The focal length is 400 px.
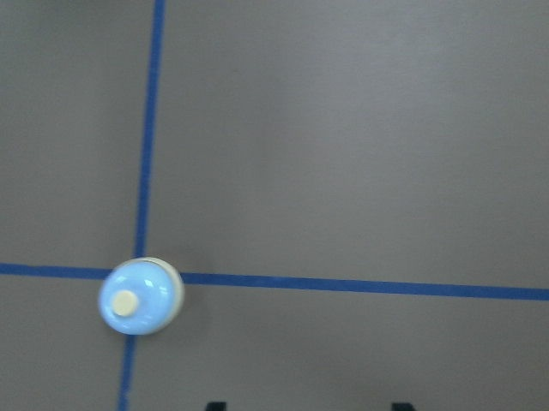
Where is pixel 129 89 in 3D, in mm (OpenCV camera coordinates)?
(-129, -103, 353)

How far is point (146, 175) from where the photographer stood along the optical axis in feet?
1.146

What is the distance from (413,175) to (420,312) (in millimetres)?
115

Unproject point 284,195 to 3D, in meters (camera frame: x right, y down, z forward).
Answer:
(0.008, -0.007, 0.342)

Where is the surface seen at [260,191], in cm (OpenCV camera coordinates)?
(-1.2, -1.1, 34.3)

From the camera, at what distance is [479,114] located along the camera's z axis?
0.335 m

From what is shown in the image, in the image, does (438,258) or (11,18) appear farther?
(11,18)

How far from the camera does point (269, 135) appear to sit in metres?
0.345

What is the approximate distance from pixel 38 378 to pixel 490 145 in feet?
1.448

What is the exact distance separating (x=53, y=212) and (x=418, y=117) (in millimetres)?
330

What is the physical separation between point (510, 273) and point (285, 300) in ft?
0.623

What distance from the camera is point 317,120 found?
0.343m

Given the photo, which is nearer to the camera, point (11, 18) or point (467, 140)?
point (467, 140)

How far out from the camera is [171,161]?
0.348m

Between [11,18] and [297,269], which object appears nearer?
[297,269]

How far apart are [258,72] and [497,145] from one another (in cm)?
21.4

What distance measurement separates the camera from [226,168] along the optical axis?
0.345 metres

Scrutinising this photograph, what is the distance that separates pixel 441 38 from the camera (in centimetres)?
33.9

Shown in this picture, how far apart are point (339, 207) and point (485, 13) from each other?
0.208 m

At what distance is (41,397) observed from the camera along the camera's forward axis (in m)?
0.347

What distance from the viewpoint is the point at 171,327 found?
1.122ft
